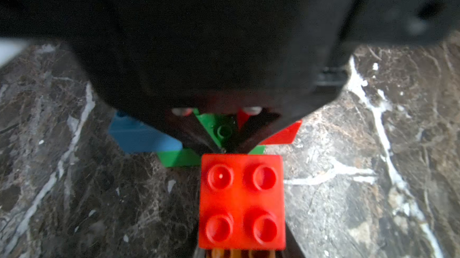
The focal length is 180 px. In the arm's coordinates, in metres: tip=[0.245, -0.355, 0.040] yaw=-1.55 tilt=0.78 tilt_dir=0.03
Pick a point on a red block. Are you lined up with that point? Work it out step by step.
Red block: pixel (241, 201)
Spot straight below the gripper: (236, 222)
Gap right in the picture ≈ 0.002 m
Gap up in the picture ≈ 0.012 m
Picture right, in the arm's axes = (cos(yaw), sin(yaw)) = (cos(-1.55), sin(-1.55)) = (0.021, -1.000)
Picture up, in the arm's axes = (-sin(yaw), cos(yaw)) = (1.000, 0.021)
Move = gap right · picture right + gap up · picture up = 0.002 · (0.021, -1.000) + 0.012 · (1.000, 0.021) = (0.012, -0.002) m
Target = tip + move = (0.245, -0.355) + (0.012, -0.002) = (0.257, -0.357) m
Distance to move = √(0.012² + (-0.002)²) = 0.012 m
Lined up (within 0.02 m)? 0.012 < 0.02, so yes
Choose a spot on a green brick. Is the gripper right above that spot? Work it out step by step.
Green brick: pixel (179, 157)
Spot straight below the gripper: (236, 222)
Gap right in the picture ≈ -0.034 m
Gap up in the picture ≈ 0.033 m
Picture right, in the arm's axes = (cos(yaw), sin(yaw)) = (cos(-1.55), sin(-1.55)) = (0.021, -1.000)
Picture up, in the arm's axes = (-sin(yaw), cos(yaw)) = (1.000, 0.021)
Move = gap right · picture right + gap up · picture up = -0.034 · (0.021, -1.000) + 0.033 · (1.000, 0.021) = (0.032, 0.035) m
Target = tip + move = (0.245, -0.355) + (0.032, 0.035) = (0.277, -0.320) m
Distance to move = √(0.032² + 0.035²) = 0.047 m
Lined up (within 0.02 m)? 0.047 ≥ 0.02, so no
